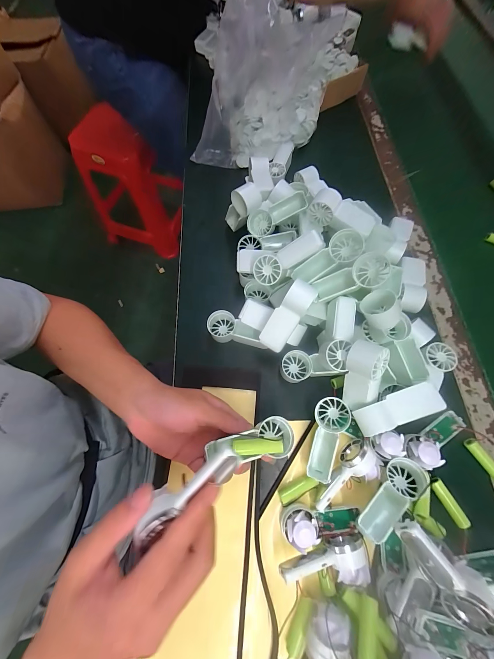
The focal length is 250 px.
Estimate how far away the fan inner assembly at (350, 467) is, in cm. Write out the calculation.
Edges: (315, 502), (378, 461)
Actual size ≈ 8.7 cm
Apparent size = √((378 - 315)² + (502 - 461)²) = 75 px
Depth = focal length × actual size / apparent size = 250 × 8.7 / 75 = 29.0 cm
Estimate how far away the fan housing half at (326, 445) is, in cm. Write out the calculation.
Edges: (337, 397), (316, 480)
Actual size ≈ 10.9 cm
Apparent size = √((337 - 316)² + (480 - 397)²) = 86 px
Depth = focal length × actual size / apparent size = 250 × 10.9 / 86 = 31.7 cm
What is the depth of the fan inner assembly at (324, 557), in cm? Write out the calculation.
Edges: (279, 573), (368, 558)
Actual size ≈ 9.3 cm
Apparent size = √((368 - 279)² + (573 - 558)²) = 90 px
Depth = focal length × actual size / apparent size = 250 × 9.3 / 90 = 25.8 cm
